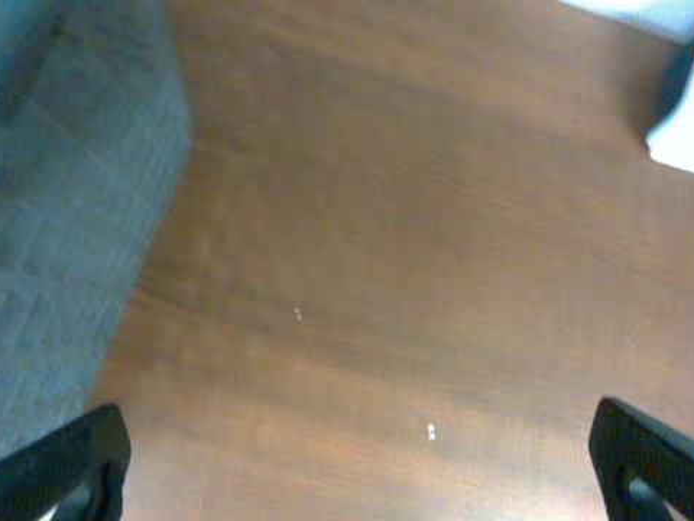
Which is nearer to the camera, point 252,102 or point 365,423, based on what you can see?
point 365,423

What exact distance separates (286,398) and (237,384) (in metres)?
0.043

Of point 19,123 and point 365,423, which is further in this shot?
point 365,423

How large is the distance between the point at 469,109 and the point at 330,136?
0.138m

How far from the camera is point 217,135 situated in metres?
0.431

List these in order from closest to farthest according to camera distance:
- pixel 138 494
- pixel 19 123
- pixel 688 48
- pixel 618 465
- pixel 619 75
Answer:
pixel 618 465, pixel 19 123, pixel 138 494, pixel 688 48, pixel 619 75

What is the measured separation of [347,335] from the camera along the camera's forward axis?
40.9 centimetres

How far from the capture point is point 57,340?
28.7 centimetres

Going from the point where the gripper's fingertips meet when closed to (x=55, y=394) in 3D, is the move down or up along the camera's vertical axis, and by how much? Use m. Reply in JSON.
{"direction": "down", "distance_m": 0.054}

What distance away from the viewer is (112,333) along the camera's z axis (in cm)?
39.2

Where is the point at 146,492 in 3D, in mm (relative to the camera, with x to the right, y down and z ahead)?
(-161, 186, 379)

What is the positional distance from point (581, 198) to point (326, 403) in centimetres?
30.5

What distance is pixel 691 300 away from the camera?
43.1 cm

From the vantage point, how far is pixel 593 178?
44.6 centimetres

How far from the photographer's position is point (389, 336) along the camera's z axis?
0.410 meters

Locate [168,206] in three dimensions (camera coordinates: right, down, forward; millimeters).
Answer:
(-157, -48, 419)

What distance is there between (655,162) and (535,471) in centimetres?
31.8

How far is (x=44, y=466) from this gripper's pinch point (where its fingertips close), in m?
0.054

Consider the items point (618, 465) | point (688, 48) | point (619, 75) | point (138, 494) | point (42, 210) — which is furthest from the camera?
point (619, 75)

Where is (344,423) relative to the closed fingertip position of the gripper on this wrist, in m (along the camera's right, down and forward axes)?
(-0.004, 0.103, 0.301)

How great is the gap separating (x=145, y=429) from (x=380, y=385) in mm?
197

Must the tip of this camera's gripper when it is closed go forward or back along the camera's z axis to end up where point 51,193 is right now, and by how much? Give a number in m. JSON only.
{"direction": "forward", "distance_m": 0.133}

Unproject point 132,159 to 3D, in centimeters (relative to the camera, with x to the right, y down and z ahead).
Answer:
(-14.2, -6.7, 31.5)

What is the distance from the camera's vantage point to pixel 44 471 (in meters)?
0.075

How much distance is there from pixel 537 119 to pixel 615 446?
430mm

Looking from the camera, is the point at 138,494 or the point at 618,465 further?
the point at 138,494

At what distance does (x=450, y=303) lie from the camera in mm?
418
